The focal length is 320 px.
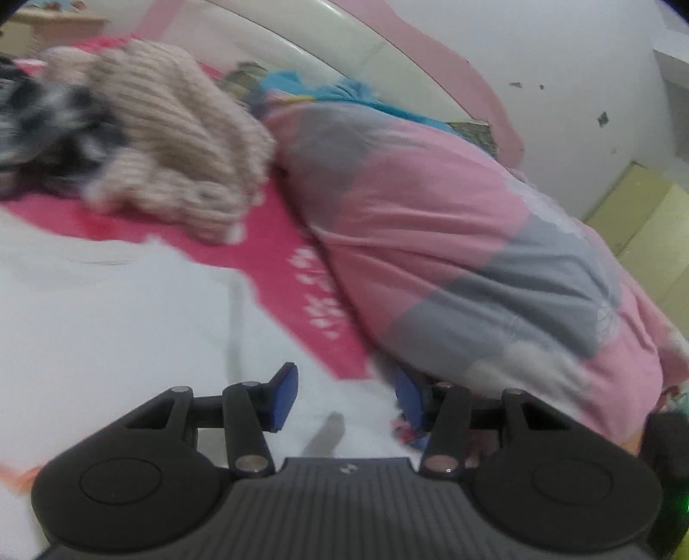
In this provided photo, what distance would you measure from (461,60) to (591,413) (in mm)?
1190

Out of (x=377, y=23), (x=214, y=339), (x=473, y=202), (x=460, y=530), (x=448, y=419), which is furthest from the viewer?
(x=377, y=23)

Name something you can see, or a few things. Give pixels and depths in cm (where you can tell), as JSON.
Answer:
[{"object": "dark checked garment", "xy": [47, 125]}, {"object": "pink-edged headboard", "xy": [387, 47], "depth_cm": 82.4}, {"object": "beige knitted garment", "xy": [172, 150], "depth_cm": 24.6}, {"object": "bright pink bedspread", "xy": [275, 245], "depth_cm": 34.8}]

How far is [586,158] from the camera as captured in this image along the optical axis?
1.196 meters

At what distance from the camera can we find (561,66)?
3.036 ft

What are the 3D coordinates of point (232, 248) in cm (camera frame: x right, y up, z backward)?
(-11.1, 4.3, -29.5)

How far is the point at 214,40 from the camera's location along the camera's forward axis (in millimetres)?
707

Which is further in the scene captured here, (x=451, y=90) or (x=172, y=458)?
(x=451, y=90)

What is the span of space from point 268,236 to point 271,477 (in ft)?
1.048

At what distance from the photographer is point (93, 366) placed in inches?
5.02

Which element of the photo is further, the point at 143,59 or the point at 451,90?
the point at 451,90

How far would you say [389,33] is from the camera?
2.645 ft

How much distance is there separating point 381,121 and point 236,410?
34.0 cm

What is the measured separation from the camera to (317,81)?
0.851 m

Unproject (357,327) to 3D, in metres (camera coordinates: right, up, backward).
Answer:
(0.011, -0.036, -0.339)

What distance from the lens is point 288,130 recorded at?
0.402m

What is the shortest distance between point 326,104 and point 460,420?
1.339ft

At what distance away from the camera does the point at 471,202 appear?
0.271 meters
